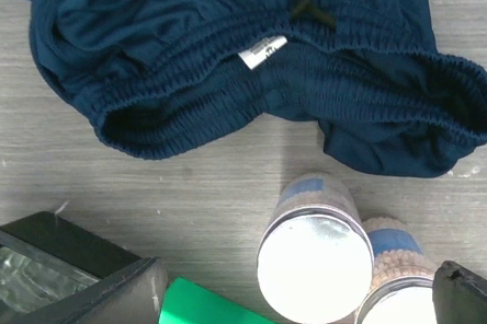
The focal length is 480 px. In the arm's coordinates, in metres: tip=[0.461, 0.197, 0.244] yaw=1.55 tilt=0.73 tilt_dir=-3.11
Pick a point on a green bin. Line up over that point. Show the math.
Green bin: pixel (201, 314)
Spot straight below the gripper: (304, 224)
Error right in the picture: about -0.077 m
Error up in the picture: about -0.083 m
Picture right, in the arm's axes = (cos(yaw), sin(yaw)) = (cos(1.55), sin(1.55)) = (0.021, 1.000)
Picture up, in the arm's axes = (-sin(yaw), cos(yaw)) = (-1.000, 0.021)
Move = error right * picture right + error up * picture up = -0.077 * (0.021, 1.000) + (-0.083) * (-1.000, 0.021) = (0.081, -0.079) m
New position = tip + move = (0.461, 0.197) + (0.081, -0.079) = (0.542, 0.118) m
Length of the move = sqrt(0.081^2 + (-0.079)^2) = 0.113 m
Lined up before moving (within 0.02 m)? 0.113 >= 0.02, so no
